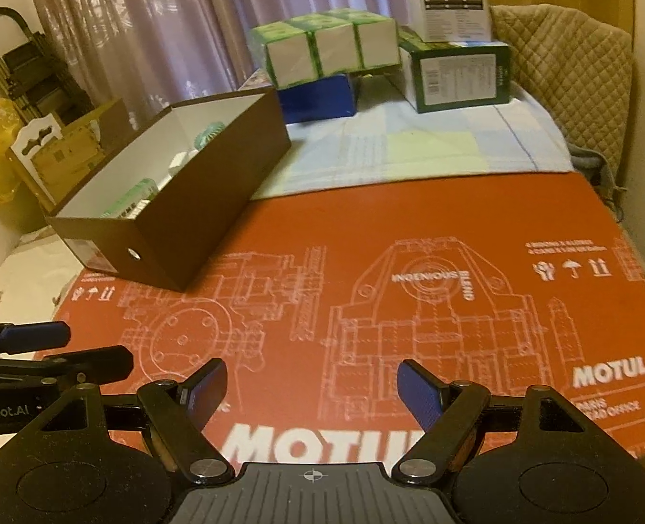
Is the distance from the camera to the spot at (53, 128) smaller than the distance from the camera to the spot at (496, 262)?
Nope.
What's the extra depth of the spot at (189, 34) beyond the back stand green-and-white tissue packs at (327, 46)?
0.857 m behind.
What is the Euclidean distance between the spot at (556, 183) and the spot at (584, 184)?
Just about 0.051 m.
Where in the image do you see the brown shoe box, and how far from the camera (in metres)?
(198, 217), 0.425 m
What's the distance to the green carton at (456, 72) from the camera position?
The camera is 0.560 m from the green carton at (456, 72).
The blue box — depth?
It's 0.634 m away.
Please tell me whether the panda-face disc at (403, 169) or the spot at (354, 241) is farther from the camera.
I can't spot any panda-face disc.
